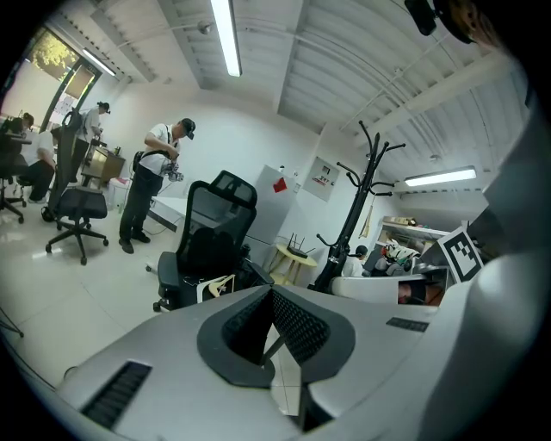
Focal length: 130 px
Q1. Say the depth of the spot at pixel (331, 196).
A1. 203.2 cm.

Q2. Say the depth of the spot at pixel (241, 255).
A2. 116.4 cm.

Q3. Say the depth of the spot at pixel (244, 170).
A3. 199.6 cm.

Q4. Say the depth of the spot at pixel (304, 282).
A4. 208.9 cm.

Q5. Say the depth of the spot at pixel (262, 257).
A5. 162.1 cm.

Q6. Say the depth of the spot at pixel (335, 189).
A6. 203.1 cm.

